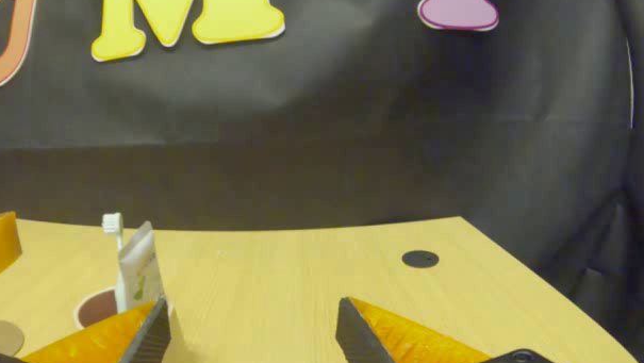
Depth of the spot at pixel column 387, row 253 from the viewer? Approximately 46.4 centimetres.
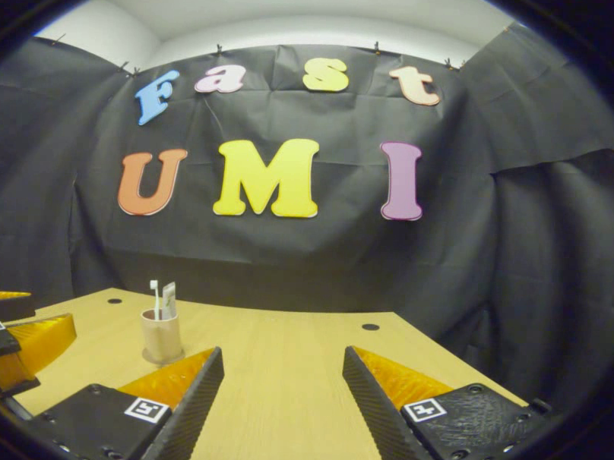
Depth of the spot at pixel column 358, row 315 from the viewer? Approximately 73.2 centimetres.
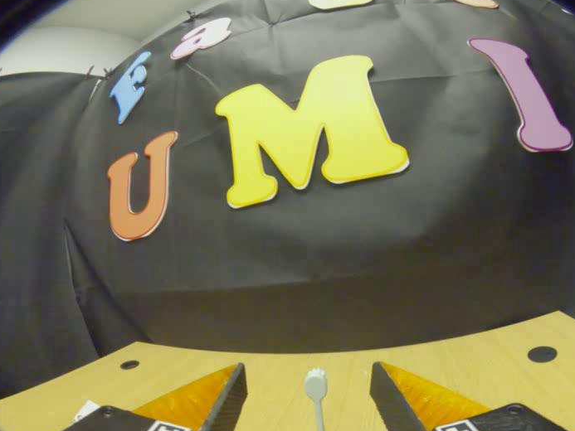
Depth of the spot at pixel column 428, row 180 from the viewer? Approximately 38.2 centimetres.
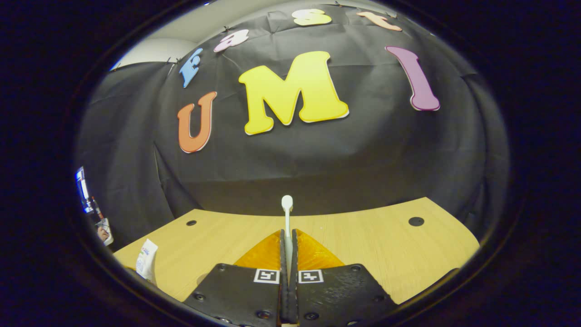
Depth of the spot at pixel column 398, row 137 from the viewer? Approximately 33.4 centimetres.
